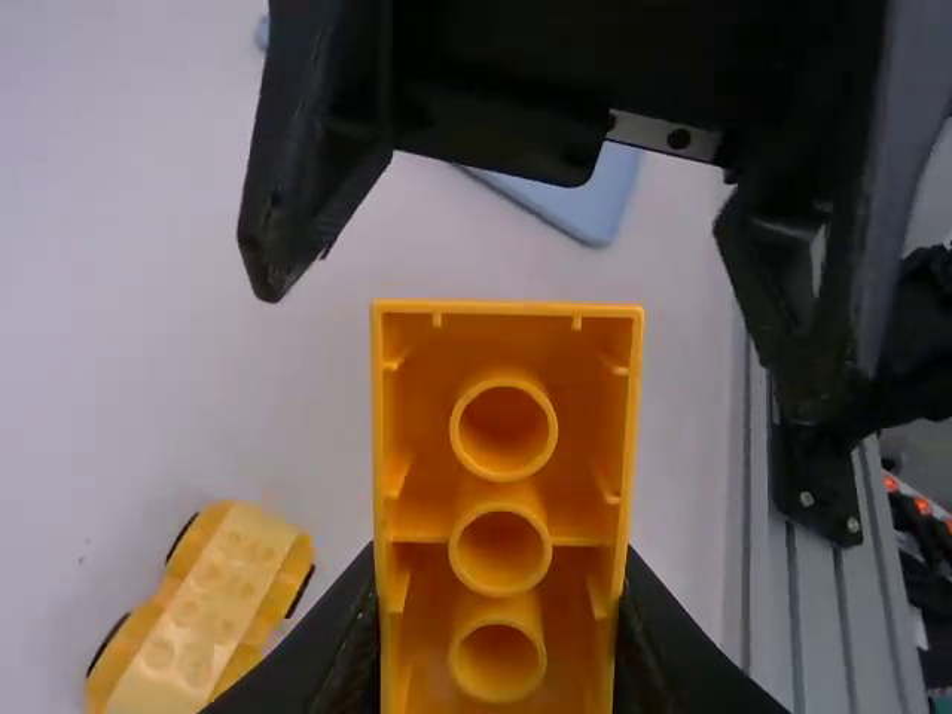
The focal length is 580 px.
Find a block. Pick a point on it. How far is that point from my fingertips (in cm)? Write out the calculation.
Where the fingertips would meet: at (491, 573), depth ≈ 9.5 cm
Block: at (505, 499), depth ≈ 7.9 cm
Forward = object depth - fingertip depth = 7.9 - 9.5 = -1.6 cm
Right of the fingertips ≈ 0.2 cm
Down from the fingertips ≈ -1.6 cm
Straight-line distance = sqrt(forward^2 + right^2 + down^2) = sqrt((-1.6)^2 + 0.2^2 + (-1.6)^2) = 2.3 cm
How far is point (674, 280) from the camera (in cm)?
57.3
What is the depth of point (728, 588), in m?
0.388
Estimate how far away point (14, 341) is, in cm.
29.1
